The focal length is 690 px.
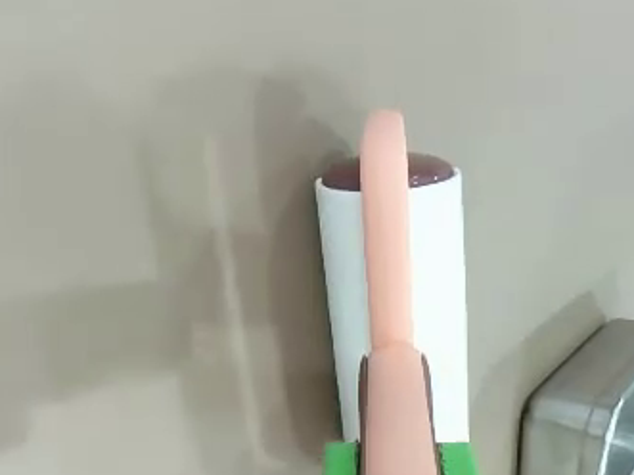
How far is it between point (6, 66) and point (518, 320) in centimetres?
28.8

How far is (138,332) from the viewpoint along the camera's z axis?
178 millimetres

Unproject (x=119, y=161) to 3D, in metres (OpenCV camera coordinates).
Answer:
(-0.049, -0.019, 0.168)

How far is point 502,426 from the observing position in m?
0.36

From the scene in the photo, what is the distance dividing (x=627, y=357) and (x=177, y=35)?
34.0 centimetres

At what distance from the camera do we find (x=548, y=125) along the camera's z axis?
35.5cm

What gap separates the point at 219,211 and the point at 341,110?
0.06m

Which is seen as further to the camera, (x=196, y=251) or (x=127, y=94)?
(x=196, y=251)

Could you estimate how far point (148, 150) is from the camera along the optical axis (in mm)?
174

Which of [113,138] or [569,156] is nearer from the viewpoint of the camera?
[113,138]

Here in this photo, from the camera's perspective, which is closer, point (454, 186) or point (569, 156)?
point (454, 186)

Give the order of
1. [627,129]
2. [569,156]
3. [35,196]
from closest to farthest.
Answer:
[35,196] → [569,156] → [627,129]

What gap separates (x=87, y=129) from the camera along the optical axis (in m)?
0.16

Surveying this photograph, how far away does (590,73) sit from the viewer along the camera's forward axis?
1.305ft

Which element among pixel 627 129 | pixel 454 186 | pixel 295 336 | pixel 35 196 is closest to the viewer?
pixel 35 196

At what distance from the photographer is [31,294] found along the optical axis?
6.04 inches

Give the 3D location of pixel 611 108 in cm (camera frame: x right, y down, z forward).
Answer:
(19.5, -9.0, 43.4)

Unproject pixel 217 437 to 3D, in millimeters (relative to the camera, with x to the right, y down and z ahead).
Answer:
(-31, 60, 203)

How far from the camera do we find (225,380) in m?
0.20

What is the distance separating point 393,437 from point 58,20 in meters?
0.12

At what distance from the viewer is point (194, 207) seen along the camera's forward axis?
187 mm
